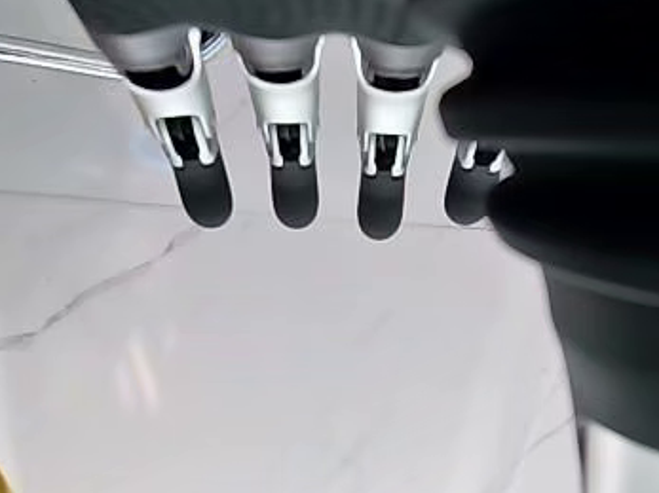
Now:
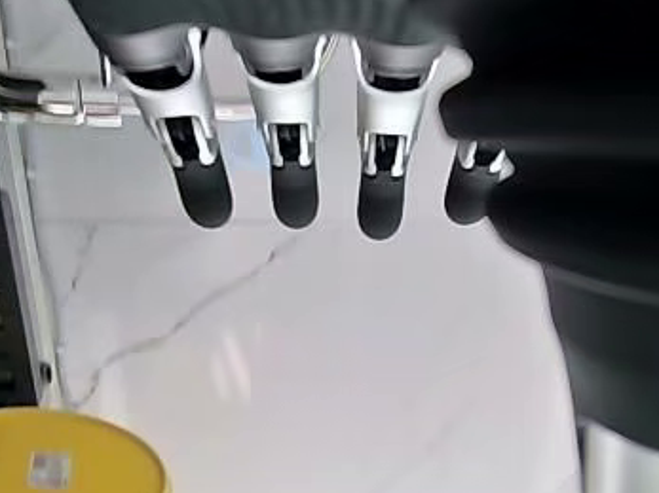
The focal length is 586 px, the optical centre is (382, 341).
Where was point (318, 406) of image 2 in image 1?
[220, 417]
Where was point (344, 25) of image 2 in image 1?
on the gripper
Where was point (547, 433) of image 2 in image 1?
[467, 449]
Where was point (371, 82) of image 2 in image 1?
on the gripper
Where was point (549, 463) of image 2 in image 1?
[468, 480]
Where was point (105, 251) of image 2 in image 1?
out of view
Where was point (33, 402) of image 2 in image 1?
out of view
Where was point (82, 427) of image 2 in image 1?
out of view
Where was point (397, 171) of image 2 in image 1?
on the gripper
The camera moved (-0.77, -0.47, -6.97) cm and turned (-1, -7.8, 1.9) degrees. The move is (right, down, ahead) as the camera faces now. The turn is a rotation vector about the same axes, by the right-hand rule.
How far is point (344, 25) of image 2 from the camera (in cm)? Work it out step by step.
In image 1: it moves with the camera, so can't triangulate
Estimated depth ~ 7.3 cm
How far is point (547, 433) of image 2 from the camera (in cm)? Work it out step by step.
In image 1: (467, 449)
Lens distortion: small
With the camera's turn undone = (467, 449) rotated by (1, 7.8, -1.9) degrees = (554, 437)
Shift in x = 554 - 547 = 7 px, too small to triangulate
Estimated depth ~ 109.2 cm
